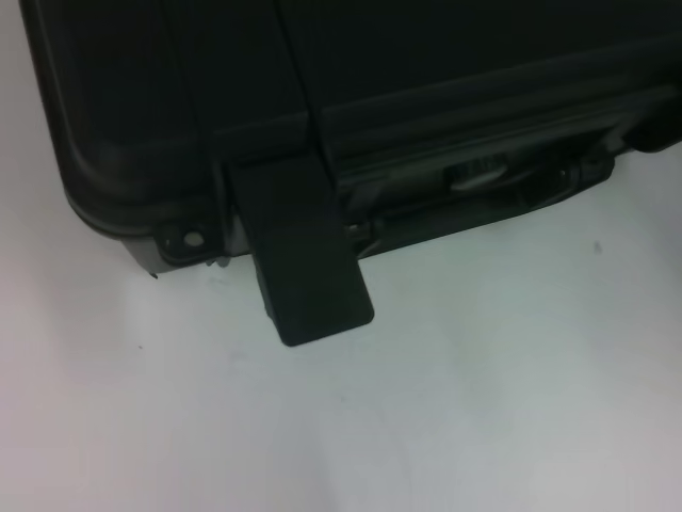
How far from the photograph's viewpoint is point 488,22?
18.7cm

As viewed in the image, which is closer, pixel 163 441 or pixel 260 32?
pixel 260 32

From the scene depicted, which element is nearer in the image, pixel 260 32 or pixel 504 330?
pixel 260 32

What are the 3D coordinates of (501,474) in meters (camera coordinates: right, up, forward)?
(0.065, -0.085, 0.265)

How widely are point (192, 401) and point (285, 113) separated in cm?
14.0

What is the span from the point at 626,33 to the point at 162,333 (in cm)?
19.6

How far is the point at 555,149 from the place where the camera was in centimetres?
23.9

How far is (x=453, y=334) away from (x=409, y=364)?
0.022 m

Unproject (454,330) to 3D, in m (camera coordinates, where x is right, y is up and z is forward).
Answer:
(0.048, -0.028, 0.273)

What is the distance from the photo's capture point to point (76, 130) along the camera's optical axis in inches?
6.39

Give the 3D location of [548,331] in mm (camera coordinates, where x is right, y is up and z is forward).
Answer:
(87, -28, 275)

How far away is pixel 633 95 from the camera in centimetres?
20.5

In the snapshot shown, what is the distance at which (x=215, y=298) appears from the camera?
0.268 m

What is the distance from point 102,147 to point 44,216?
12.4 centimetres

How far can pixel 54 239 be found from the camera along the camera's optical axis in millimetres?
266

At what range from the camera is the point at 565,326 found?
10.87 inches

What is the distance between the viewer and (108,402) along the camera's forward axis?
0.847ft

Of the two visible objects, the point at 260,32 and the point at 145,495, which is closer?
the point at 260,32

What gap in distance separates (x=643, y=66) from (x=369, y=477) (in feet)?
0.580

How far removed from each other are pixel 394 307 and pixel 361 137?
112 mm

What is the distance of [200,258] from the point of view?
7.10 inches
